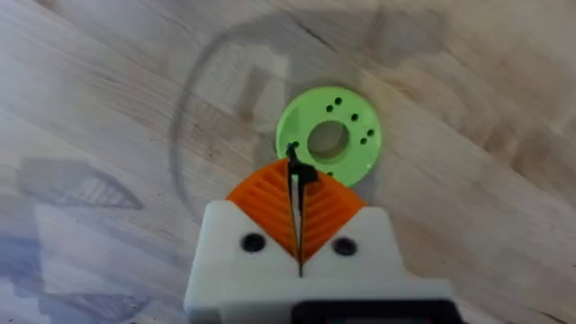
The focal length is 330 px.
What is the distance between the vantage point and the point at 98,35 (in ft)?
0.834

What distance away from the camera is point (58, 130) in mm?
276

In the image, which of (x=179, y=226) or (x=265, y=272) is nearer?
(x=265, y=272)

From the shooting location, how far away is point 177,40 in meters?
0.259

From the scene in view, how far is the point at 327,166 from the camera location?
0.281 m

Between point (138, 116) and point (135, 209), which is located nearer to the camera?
point (138, 116)

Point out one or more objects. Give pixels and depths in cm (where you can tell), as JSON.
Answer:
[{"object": "green disc", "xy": [346, 121], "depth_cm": 27.0}, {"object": "screw", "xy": [297, 169]}]

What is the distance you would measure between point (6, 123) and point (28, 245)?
0.381 feet

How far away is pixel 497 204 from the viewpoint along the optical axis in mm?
326

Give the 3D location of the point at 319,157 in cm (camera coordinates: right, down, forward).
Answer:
(2.4, 0.1, 28.7)

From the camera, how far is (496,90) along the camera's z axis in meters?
0.289

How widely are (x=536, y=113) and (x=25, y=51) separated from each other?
1.419 feet

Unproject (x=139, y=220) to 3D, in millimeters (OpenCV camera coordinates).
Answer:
(-142, 59, 306)

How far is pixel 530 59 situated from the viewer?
0.926ft

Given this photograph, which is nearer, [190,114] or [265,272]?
[265,272]

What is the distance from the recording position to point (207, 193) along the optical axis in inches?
11.91

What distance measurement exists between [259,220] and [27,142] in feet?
0.787

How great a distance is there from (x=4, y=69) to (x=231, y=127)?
181 mm
